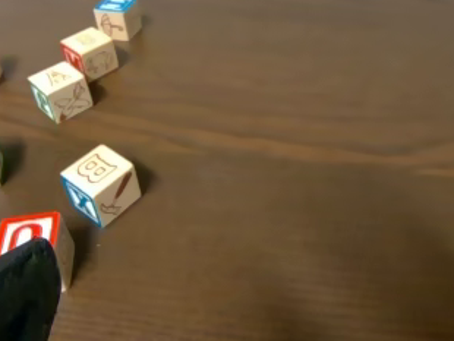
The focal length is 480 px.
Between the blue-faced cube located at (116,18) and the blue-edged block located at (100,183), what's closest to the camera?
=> blue-edged block
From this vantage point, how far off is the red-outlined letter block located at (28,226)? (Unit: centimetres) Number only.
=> 24.3
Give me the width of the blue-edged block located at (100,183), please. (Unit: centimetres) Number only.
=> 4.2
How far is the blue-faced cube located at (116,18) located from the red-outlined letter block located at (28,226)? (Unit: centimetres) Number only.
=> 22.0
